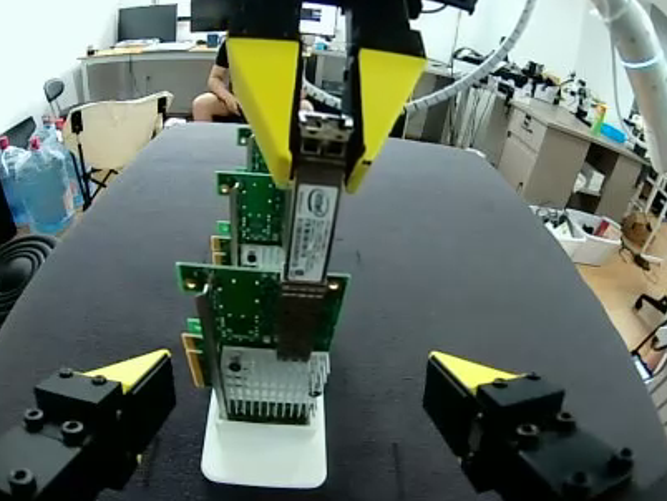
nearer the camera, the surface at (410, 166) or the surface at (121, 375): surface at (121, 375)
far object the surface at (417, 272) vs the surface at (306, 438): surface at (417, 272)
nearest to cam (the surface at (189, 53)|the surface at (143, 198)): surface at (143, 198)
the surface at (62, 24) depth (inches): 60.8
